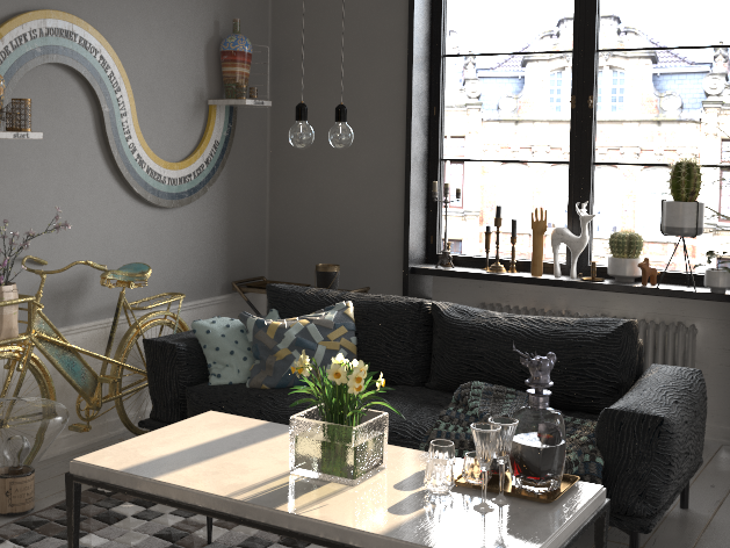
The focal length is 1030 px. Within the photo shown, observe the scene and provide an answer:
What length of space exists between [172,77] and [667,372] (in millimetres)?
2869

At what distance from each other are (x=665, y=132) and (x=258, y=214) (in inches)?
1236

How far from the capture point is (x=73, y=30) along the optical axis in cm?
463

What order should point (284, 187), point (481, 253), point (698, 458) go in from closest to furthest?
point (698, 458) < point (284, 187) < point (481, 253)

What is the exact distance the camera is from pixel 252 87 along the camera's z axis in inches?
220

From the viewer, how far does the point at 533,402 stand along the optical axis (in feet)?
9.78

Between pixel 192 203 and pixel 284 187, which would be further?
pixel 284 187

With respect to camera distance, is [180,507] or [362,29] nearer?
[180,507]

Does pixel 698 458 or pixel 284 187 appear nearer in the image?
pixel 698 458

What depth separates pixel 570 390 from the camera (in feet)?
13.9

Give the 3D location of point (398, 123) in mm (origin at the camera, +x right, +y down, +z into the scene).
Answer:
(188, -845, 5751)

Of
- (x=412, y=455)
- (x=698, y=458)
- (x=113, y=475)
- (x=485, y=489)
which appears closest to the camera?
(x=485, y=489)

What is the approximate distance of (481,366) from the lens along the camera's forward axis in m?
4.39

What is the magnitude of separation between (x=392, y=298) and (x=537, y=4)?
34.1 meters

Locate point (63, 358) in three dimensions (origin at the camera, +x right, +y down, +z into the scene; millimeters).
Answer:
(-1350, 377, 4551)

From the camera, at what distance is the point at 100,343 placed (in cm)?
504

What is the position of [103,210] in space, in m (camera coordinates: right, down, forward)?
(-1.28, -0.31, 4.97)

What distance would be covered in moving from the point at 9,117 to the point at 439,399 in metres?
2.13

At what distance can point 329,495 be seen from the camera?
9.54 ft

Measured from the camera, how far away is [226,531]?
3.91 meters

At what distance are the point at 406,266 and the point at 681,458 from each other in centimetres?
229

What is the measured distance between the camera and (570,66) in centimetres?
3657

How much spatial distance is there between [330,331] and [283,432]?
1.14 meters
